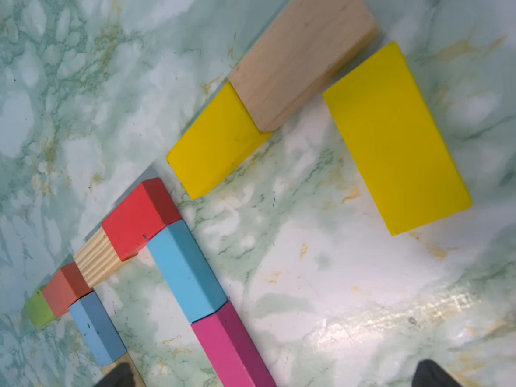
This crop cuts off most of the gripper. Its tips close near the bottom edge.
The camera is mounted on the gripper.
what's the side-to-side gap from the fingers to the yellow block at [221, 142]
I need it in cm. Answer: 2.3 cm left.
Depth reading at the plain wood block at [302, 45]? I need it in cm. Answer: 11.7 cm.
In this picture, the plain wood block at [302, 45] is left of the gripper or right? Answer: Right.
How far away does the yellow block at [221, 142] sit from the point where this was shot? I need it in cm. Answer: 14.5 cm.
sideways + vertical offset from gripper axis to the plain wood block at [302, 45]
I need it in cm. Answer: 1.3 cm right, 9.1 cm up.
